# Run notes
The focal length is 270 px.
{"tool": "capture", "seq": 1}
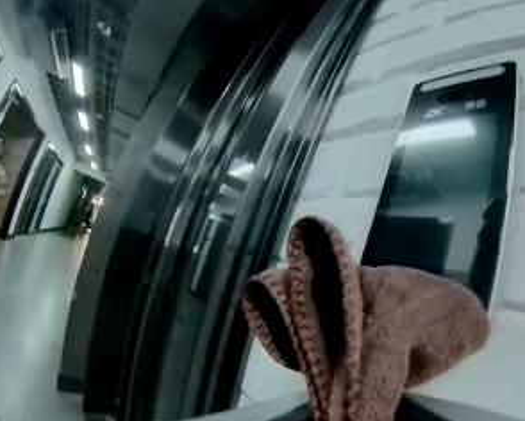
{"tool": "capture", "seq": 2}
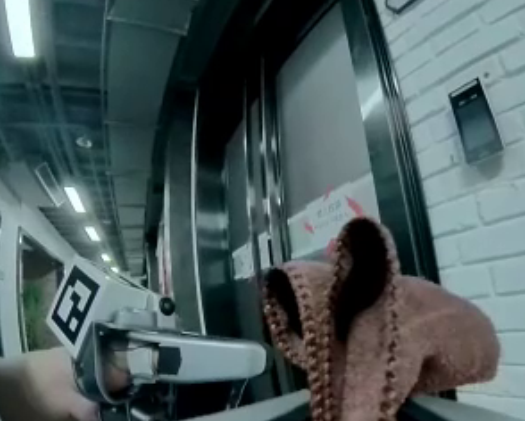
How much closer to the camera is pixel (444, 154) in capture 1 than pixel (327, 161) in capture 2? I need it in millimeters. 1000 millimeters
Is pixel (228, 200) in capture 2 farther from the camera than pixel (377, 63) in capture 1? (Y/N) Y
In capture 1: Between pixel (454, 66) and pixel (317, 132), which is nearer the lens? pixel (454, 66)
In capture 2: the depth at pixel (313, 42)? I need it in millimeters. 1327 millimeters
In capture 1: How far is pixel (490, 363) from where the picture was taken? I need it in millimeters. 76 millimeters
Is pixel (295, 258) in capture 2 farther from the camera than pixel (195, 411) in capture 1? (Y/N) Y
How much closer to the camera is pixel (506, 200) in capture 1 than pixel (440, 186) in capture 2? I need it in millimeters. 369 millimeters
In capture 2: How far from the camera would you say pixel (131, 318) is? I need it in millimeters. 212 millimeters
